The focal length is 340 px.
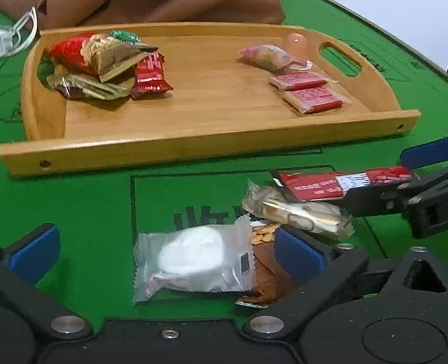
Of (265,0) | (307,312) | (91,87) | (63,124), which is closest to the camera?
(307,312)

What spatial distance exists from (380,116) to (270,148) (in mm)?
118

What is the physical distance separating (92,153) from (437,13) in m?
1.400

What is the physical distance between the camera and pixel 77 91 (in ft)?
0.856

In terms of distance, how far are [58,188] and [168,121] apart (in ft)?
0.340

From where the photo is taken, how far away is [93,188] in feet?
0.698

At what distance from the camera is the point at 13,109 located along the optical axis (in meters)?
0.265

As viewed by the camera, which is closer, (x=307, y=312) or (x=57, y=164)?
(x=307, y=312)

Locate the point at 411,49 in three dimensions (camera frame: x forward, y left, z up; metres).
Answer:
(0.595, -0.408, 0.259)

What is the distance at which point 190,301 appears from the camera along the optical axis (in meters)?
0.166

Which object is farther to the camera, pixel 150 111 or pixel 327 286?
pixel 150 111

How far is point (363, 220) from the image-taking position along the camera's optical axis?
22.8cm

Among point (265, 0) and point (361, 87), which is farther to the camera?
point (265, 0)

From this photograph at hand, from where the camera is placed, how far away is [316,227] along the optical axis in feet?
0.640

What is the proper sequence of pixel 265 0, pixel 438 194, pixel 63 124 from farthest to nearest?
1. pixel 265 0
2. pixel 63 124
3. pixel 438 194

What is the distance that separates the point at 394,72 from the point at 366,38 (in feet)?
0.567

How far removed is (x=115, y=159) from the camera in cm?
21.8

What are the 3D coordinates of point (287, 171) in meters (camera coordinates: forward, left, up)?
(0.256, -0.049, 0.008)

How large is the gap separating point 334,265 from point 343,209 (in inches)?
5.24

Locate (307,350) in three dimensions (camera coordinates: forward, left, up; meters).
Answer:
(0.056, -0.017, -0.032)

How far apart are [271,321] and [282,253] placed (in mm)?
71

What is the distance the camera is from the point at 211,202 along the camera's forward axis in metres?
0.221

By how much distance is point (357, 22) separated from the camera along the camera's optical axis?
27.73 inches
